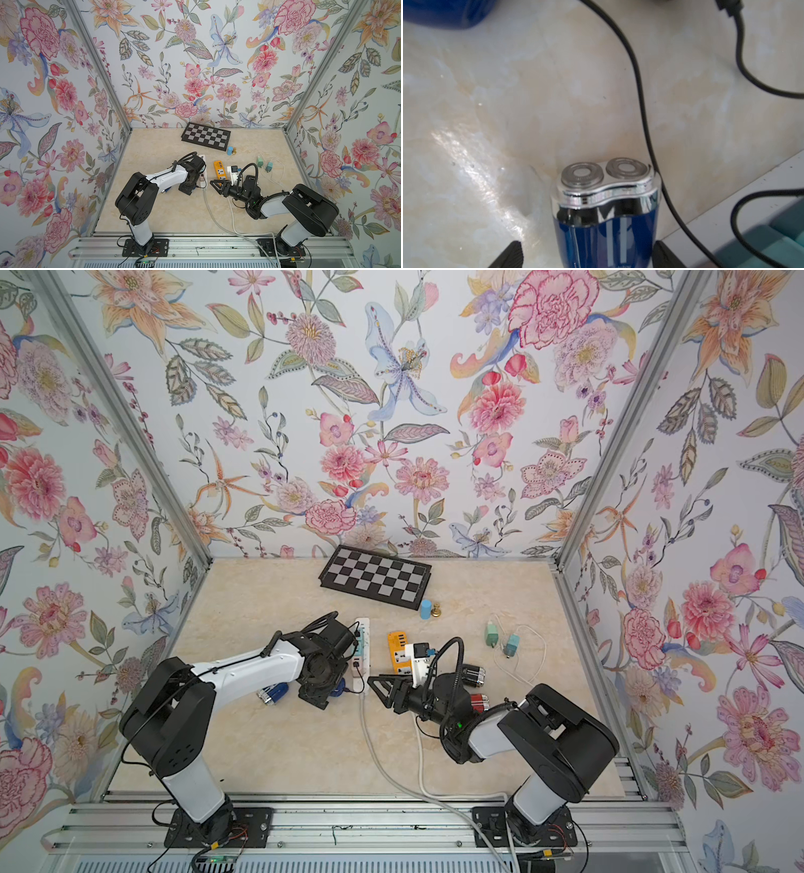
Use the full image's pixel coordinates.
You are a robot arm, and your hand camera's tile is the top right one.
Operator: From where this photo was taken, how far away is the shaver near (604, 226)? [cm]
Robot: I'd estimate 8 centimeters.
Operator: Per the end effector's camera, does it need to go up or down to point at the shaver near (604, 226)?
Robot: Up, toward the shaver near (604, 226).
